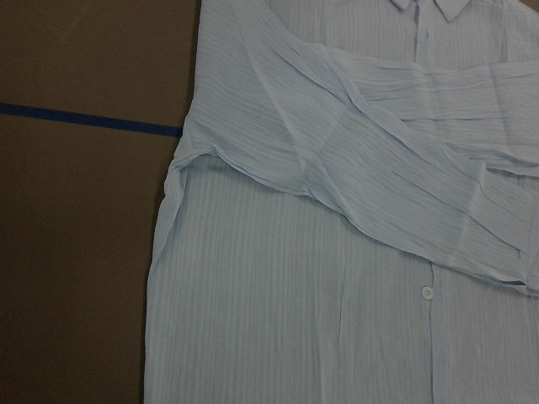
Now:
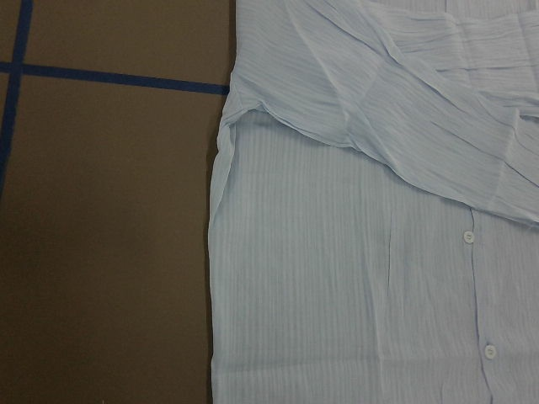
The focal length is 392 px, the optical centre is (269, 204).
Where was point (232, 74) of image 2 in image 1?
[186, 118]
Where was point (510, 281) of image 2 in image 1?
[470, 341]
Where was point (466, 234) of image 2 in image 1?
[425, 290]
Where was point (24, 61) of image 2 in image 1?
out of view
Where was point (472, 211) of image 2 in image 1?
[432, 266]
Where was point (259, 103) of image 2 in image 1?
[212, 149]
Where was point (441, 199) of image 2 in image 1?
[400, 252]
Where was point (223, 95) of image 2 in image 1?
[177, 138]
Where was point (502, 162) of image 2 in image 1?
[466, 215]
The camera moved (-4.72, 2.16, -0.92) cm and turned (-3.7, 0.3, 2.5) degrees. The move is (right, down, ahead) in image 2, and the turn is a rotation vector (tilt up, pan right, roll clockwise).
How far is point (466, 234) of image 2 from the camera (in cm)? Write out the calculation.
In image 1: (425, 290)
Lens distortion: small
With the camera's turn undone = (425, 290) rotated by (3.7, -0.3, -2.5) degrees = (424, 257)
Disparity in x = 424 - 466 = -42 px
Pixels from centre = 424 - 269 = 155 px
Depth = (focal length * move right - pixels from centre * move ahead) / disparity = (392 * (-4.72) - 155 * (-0.92)) / (-42) = (-1850.24 - (-142.6)) / (-42) = -1707.64 / (-42) = 40.7 cm
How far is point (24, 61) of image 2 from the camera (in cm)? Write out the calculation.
In image 1: out of view, so can't triangulate
Depth ~ 33.2 cm
